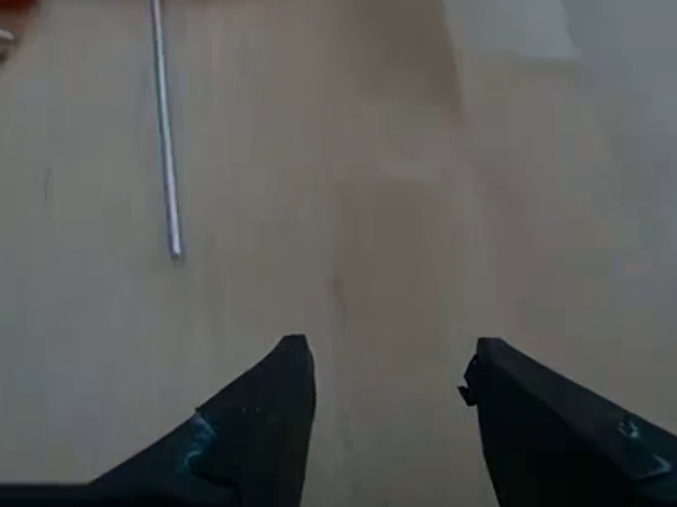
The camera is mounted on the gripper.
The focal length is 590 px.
Input: Which object has the greater depth, the surface at 585,459 or the surface at 42,112?
Output: That's the surface at 42,112.
Input: From the surface at 222,139, how far is the surface at 73,273?
Output: Looks like 0.053 m.
Input: Distance between the surface at 42,112 and the surface at 571,67 please
Output: It comes to 0.162 m.
Input: Looking at this photo, would you say the surface at 73,273 is nearer to the camera than the surface at 222,139?
Output: yes
Input: Depth reading at the surface at 600,35?
Output: Roughly 0.202 m from the viewpoint.
